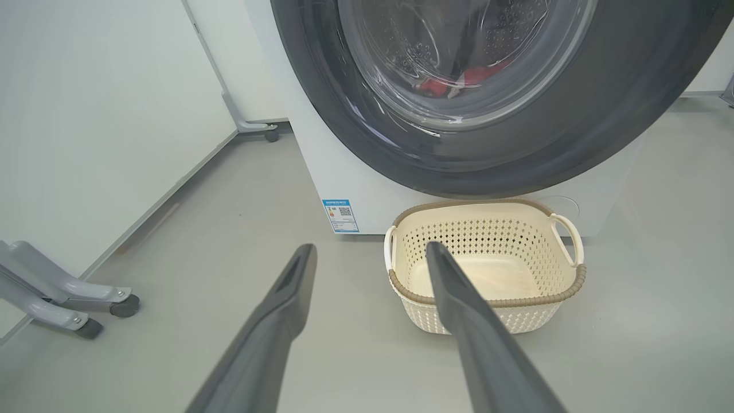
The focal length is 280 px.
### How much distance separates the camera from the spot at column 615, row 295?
49 cm

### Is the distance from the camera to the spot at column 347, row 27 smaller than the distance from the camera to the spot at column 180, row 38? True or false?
True

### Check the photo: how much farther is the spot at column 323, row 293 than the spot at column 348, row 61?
19 cm

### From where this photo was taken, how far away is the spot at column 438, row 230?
57 cm

